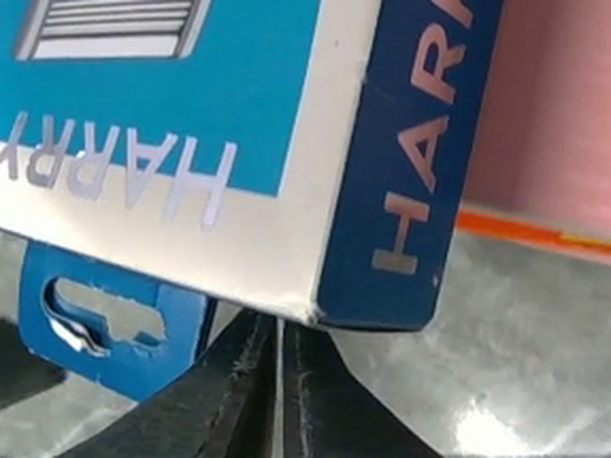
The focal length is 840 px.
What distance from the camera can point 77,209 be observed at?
0.14 m

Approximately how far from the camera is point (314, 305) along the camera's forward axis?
11.1 centimetres

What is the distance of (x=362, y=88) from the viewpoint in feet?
0.36

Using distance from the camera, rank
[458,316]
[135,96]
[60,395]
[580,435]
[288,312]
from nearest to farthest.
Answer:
[288,312] < [135,96] < [580,435] < [458,316] < [60,395]

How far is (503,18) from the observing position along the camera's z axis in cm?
13.3

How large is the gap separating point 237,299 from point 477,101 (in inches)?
1.92

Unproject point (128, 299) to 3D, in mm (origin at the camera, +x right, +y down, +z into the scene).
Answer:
(-30, 12, 144)

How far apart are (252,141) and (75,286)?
0.06m

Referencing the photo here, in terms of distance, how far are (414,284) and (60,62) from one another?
0.07 meters

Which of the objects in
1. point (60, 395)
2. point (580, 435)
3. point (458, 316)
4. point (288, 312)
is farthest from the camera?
point (60, 395)

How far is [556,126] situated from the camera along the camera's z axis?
4.97 inches

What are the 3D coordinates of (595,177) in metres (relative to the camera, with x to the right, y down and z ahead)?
(0.042, -0.008, 0.122)

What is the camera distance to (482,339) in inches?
13.26

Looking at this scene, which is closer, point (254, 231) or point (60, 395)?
point (254, 231)

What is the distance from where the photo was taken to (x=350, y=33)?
0.11 m

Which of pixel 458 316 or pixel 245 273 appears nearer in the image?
pixel 245 273

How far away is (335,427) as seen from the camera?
0.09 m

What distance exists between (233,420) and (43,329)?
0.245 ft

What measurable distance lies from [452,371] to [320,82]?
0.25 metres

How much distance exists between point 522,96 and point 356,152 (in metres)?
0.03

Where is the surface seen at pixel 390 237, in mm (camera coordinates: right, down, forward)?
(12, 1, 120)

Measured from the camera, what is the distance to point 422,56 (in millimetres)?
118

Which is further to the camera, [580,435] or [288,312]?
[580,435]
